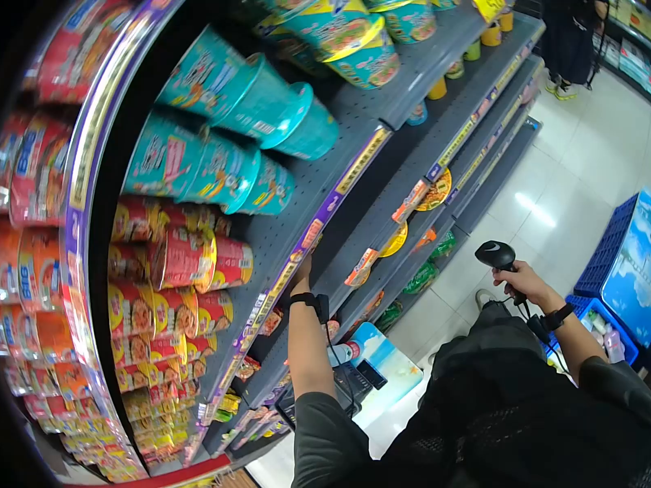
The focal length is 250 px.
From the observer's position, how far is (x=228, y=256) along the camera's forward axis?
471 millimetres

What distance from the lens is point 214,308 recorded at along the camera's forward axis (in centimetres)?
52.4

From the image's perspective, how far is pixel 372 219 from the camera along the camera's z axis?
0.69 m

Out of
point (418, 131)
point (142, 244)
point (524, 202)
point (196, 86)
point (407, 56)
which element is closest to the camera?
point (196, 86)

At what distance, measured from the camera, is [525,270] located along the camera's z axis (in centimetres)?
39.4

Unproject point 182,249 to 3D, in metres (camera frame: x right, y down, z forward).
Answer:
(-0.260, 0.007, 0.396)

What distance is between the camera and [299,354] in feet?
1.44

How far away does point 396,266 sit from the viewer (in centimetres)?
91.5

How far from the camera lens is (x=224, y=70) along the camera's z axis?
246mm

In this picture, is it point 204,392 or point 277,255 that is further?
point 204,392

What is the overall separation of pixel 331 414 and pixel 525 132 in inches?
63.35

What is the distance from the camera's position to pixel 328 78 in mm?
467

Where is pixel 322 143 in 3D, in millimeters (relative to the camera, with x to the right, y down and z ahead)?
(-10, -178, 417)

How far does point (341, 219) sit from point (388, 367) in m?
0.74

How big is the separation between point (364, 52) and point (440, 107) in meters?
0.40

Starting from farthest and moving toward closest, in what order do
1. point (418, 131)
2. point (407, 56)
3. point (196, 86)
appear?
point (418, 131), point (407, 56), point (196, 86)

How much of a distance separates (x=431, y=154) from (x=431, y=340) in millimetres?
1171

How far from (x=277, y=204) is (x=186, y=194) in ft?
0.59

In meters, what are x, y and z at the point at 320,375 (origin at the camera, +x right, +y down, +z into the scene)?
(-0.016, 0.231, 0.399)

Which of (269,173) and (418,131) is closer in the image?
(269,173)

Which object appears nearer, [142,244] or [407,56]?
[407,56]

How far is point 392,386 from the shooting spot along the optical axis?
984 millimetres

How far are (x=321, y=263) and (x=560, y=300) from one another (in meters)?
0.66
